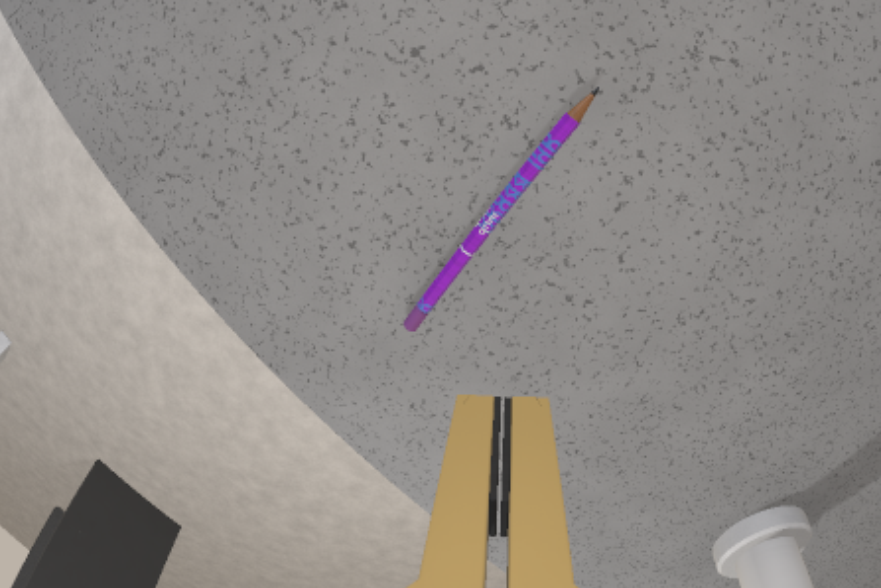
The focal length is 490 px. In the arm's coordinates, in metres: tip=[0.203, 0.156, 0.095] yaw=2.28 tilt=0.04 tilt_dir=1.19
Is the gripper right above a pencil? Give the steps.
Pencil: at (499, 210)
Spot straight below the gripper: (503, 219)
Error right in the picture ≈ -0.002 m
Error up in the picture ≈ 0.007 m
Picture right, in the arm's axes = (cos(yaw), sin(yaw)) = (cos(2.28), sin(2.28)) = (-0.651, 0.759)
Picture up, in the arm's axes = (-sin(yaw), cos(yaw)) = (-0.759, -0.651)
Move = error right × picture right + error up × picture up = -0.002 × (-0.651, 0.759) + 0.007 × (-0.759, -0.651) = (-0.004, -0.006) m
Target = tip + move = (0.203, 0.156) + (-0.004, -0.006) = (0.199, 0.150) m
Distance to move = √((-0.004)² + (-0.006)²) = 0.007 m
Lined up (within 0.02 m)? 0.007 < 0.02, so yes
